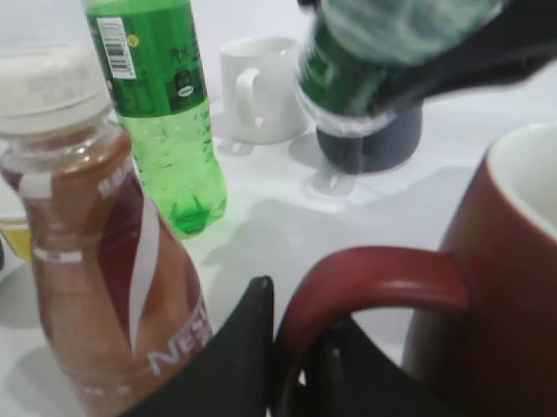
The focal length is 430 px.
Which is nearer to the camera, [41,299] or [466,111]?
[41,299]

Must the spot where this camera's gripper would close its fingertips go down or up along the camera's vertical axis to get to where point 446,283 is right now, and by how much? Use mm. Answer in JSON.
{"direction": "up", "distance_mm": 20}

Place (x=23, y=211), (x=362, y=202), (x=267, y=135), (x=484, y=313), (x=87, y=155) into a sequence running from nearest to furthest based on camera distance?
(x=484, y=313) → (x=87, y=155) → (x=23, y=211) → (x=362, y=202) → (x=267, y=135)

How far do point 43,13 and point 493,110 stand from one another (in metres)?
0.438

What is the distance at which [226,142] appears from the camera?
17.51 inches

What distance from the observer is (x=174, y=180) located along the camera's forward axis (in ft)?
0.956

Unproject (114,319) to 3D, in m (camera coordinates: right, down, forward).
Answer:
(-0.052, 0.040, 0.137)

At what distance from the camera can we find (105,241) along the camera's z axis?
13.2 cm

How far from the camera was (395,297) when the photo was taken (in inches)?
2.84

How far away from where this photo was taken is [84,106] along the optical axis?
0.120 m

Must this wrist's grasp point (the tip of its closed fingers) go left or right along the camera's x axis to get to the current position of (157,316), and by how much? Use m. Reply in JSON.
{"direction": "left", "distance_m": 0.044}

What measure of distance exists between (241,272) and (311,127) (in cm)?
22.7

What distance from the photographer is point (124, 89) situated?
25.3cm

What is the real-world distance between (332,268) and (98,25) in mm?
219

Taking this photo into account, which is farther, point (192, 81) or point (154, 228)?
point (192, 81)

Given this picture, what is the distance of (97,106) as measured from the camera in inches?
4.88

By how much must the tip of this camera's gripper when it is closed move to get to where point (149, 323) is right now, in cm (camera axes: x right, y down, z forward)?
(-4.6, 0.8, 2.3)

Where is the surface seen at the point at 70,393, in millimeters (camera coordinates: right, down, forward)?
(-100, 96, 207)

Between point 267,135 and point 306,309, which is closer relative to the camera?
point 306,309

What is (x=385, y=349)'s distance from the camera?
213 millimetres

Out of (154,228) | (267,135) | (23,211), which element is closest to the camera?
(154,228)

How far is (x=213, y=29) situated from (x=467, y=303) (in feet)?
1.710

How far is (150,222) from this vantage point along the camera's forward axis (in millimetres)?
144

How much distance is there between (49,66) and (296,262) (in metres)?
0.194

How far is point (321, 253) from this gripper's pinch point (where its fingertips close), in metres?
0.162

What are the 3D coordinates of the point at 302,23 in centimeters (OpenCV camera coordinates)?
(3.6, -26.3, 66.2)

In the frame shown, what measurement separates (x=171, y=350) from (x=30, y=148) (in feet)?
0.266
